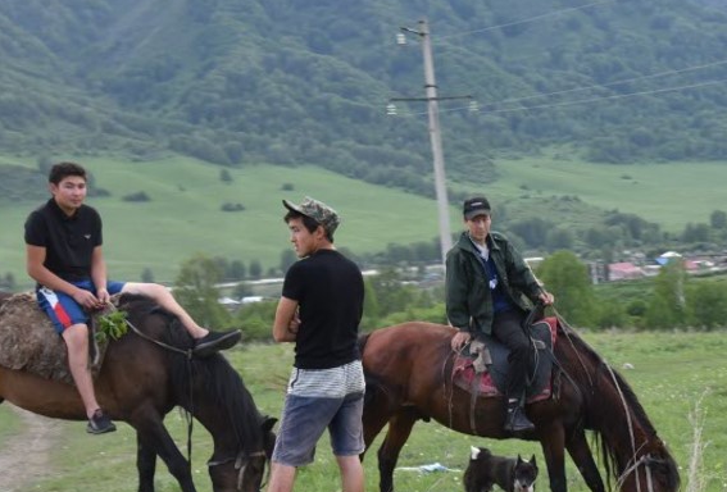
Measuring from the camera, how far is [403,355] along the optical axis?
12.6m

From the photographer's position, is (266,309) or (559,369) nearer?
(559,369)

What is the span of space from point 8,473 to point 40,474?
577 millimetres

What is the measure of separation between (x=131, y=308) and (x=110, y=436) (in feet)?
47.5

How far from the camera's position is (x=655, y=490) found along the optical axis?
11670 mm

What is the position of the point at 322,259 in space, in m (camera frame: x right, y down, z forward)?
(-0.28, 0.09, 9.79)

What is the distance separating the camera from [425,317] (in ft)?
169

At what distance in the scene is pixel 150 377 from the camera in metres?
12.3

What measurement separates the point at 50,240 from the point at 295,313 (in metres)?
3.13

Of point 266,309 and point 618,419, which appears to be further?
point 266,309

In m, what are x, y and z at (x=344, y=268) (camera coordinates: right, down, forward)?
(-0.13, 0.15, 9.82)

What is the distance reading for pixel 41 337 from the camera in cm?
1243

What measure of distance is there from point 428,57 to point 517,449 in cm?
2234

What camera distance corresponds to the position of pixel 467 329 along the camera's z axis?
11844 mm

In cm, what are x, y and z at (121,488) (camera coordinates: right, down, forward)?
(-301, 303, 1802)

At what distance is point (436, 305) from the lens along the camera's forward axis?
6299 centimetres

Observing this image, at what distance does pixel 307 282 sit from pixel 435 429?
1410cm

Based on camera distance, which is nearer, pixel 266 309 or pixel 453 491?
pixel 453 491

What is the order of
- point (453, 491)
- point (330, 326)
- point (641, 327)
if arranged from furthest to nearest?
point (641, 327) > point (453, 491) > point (330, 326)

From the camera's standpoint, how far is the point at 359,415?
33.0 feet

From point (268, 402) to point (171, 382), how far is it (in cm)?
1631

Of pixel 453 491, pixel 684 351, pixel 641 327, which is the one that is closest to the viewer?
pixel 453 491

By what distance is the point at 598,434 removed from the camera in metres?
12.2
